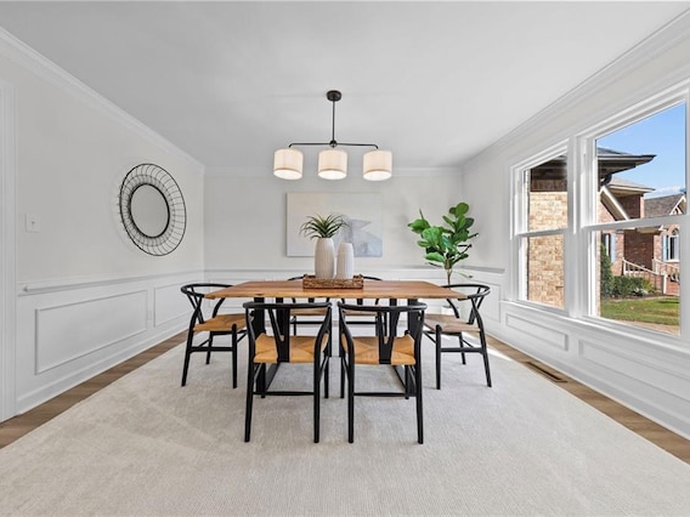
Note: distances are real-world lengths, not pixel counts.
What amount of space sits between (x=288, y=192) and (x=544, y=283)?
146 inches

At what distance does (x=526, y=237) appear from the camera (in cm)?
386

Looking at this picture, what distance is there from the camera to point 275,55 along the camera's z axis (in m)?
2.28

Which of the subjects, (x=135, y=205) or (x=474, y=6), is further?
(x=135, y=205)

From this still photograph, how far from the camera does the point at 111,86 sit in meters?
2.69

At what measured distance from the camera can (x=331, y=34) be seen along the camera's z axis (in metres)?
2.08

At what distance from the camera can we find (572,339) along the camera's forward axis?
2.93m

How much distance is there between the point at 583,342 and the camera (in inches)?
111

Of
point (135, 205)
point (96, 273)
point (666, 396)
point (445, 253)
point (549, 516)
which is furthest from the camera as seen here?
point (445, 253)

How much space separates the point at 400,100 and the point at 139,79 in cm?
215

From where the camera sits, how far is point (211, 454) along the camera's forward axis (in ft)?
5.69

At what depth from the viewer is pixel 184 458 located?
66.9 inches

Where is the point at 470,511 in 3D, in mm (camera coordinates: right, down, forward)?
(515, 1045, 1398)

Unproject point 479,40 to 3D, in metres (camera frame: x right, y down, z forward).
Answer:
(0.85, -1.39, 2.17)

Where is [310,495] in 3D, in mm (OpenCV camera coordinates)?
(-156, 1044, 1463)

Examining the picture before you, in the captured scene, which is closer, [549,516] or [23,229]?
[549,516]

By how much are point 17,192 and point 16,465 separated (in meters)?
1.66

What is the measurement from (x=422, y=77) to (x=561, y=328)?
247 centimetres

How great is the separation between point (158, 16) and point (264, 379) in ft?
7.79

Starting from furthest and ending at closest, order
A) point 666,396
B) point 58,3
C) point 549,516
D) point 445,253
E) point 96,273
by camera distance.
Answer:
point 445,253
point 96,273
point 666,396
point 58,3
point 549,516

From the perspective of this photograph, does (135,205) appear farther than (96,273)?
Yes

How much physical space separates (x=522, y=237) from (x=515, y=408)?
7.24ft

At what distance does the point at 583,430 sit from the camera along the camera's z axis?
2055 mm
